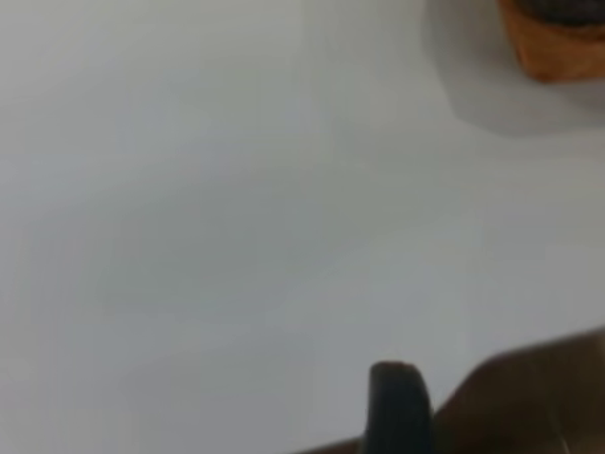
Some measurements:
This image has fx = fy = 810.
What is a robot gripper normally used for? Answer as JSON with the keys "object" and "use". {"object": "robot gripper", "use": "grasping and moving things"}
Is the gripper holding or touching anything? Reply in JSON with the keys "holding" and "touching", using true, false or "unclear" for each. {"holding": "unclear", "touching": "unclear"}
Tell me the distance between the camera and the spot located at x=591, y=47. 16.2 inches, roughly.
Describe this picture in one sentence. A blurry close view of a plain pale grey surface, with part of an orange-brown object holding something dark at the top right, and a dark finger-like shape and a brown area along the bottom.
